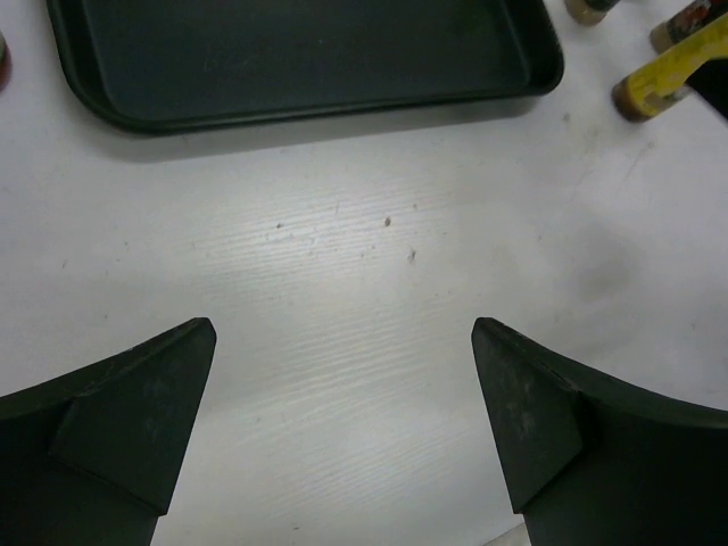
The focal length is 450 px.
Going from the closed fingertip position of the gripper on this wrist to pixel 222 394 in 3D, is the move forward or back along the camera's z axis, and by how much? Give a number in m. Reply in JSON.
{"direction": "forward", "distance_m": 0.083}

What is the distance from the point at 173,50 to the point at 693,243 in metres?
0.442

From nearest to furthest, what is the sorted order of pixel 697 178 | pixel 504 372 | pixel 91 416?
pixel 91 416
pixel 504 372
pixel 697 178

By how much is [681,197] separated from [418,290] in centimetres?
29.3

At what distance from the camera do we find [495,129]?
336 millimetres

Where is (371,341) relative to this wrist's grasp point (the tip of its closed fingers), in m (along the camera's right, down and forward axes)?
(0.014, 0.021, 0.117)

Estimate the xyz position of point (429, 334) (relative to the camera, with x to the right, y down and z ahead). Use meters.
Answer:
(0.047, 0.035, 0.281)

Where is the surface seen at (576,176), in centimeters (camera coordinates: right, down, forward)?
(17.8, -8.3, 35.6)

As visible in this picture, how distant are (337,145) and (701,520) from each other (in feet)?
0.866

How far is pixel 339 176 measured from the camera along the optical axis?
0.282 metres

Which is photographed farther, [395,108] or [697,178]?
[697,178]

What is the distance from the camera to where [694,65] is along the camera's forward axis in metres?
0.337

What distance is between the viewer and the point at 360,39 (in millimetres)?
308

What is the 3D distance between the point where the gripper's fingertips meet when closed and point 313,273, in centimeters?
11.7

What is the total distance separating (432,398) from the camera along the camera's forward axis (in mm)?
274

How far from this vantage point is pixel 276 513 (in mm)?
230

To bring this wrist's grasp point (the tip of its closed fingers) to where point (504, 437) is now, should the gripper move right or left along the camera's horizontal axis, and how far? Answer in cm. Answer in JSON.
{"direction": "right", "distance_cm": 4.6}

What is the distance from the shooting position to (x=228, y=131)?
26.2 centimetres

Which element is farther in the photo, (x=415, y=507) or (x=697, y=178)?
(x=697, y=178)

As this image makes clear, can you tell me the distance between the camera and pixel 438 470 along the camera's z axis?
26.6cm

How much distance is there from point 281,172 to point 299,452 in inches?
6.37

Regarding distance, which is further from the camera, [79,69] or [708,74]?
[79,69]

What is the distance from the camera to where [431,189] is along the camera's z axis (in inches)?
11.98

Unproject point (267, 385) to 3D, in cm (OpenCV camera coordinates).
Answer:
(-4.8, 5.8, 24.1)

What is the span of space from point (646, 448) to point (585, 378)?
0.030m

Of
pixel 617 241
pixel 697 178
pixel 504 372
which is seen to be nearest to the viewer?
pixel 504 372

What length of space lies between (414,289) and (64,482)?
22.8 centimetres
